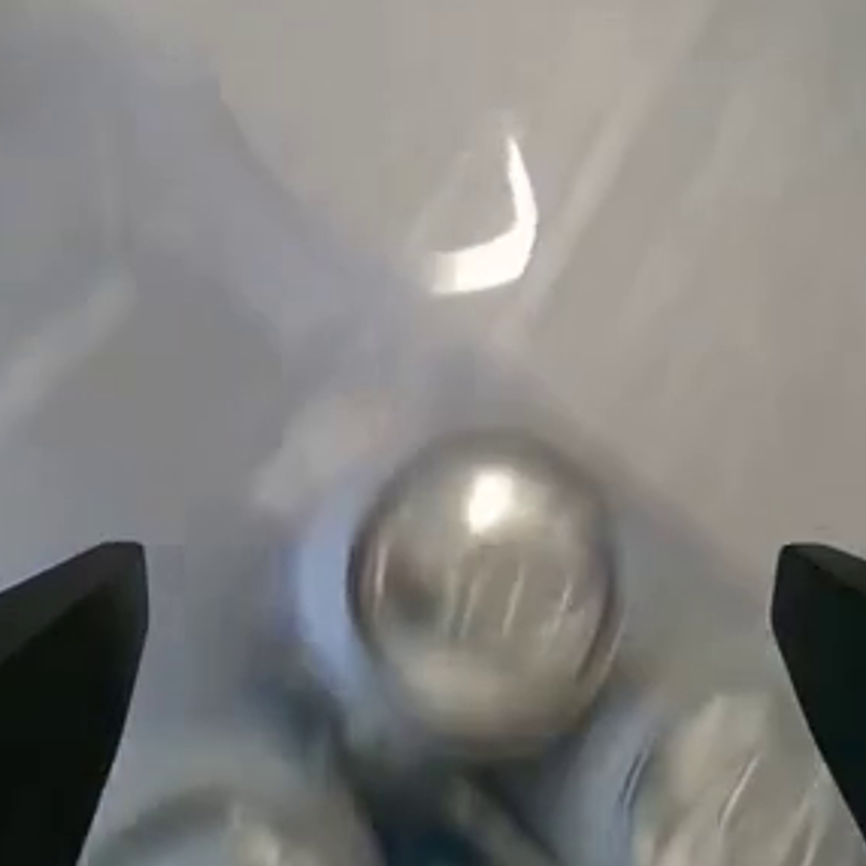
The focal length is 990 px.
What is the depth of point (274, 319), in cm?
30.4
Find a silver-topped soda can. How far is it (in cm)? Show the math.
Location: (455, 591)
Edge pixels: (440, 443), (472, 759)
Apparent span = √((472 − 440)² + (759 − 443)²) = 318 px
Actual span ≈ 9.7 cm
Depth = focal length × actual span / apparent span = 990 × 9.7 / 318 = 30.2 cm
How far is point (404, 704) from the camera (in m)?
0.30
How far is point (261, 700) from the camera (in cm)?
29.2
